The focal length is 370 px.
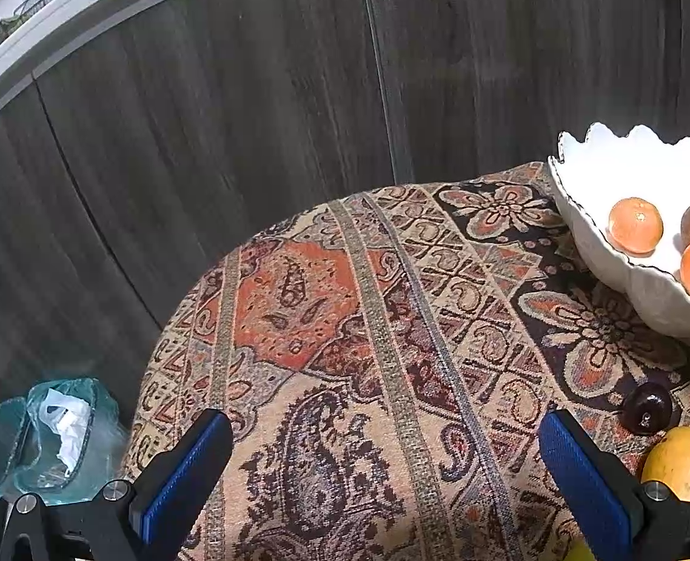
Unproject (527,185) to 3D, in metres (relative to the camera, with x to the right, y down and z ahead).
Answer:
(0.175, -0.095, 0.324)

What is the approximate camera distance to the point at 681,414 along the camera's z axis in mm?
129

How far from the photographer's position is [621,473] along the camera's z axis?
0.06 metres

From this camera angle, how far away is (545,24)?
323 millimetres

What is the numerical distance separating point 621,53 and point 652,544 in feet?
1.87

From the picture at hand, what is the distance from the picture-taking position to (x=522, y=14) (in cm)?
31.7

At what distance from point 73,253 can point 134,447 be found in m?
0.39

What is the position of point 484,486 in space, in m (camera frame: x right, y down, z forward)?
(0.060, 0.090, 0.138)

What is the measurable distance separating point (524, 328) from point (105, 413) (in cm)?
68.3

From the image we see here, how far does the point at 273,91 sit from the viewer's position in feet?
1.19

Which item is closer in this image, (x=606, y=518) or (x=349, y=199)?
(x=606, y=518)

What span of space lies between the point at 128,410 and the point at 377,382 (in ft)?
2.28

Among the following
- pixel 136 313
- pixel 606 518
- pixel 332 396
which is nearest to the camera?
pixel 606 518

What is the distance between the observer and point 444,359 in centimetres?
19.8

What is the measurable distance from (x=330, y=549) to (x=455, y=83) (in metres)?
0.44

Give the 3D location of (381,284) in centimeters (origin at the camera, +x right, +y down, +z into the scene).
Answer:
(2.5, 0.3, 25.6)

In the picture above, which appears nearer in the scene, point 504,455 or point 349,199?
point 504,455

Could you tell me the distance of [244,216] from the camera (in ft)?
1.48

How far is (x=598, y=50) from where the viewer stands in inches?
13.29

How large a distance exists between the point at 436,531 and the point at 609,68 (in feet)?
1.83

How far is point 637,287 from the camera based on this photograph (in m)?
0.14

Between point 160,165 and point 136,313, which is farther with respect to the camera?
point 136,313

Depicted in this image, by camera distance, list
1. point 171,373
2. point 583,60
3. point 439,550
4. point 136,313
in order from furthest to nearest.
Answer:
point 136,313, point 583,60, point 171,373, point 439,550
